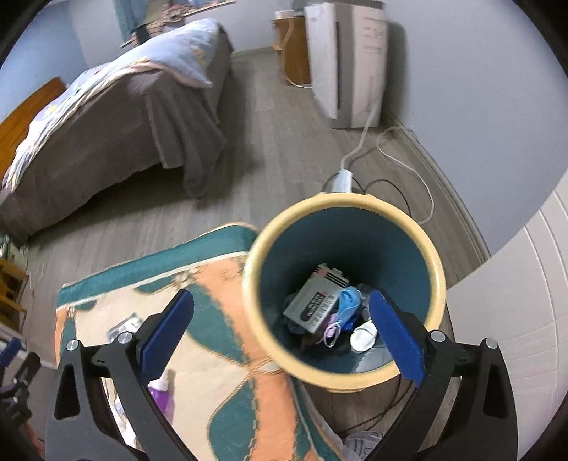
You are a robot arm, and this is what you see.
### The surface at (142, 217) and the surface at (351, 349): distance (cm)?
80.4 cm.

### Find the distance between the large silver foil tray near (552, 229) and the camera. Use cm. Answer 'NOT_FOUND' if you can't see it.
NOT_FOUND

### Is a carton in the frame?
Yes.

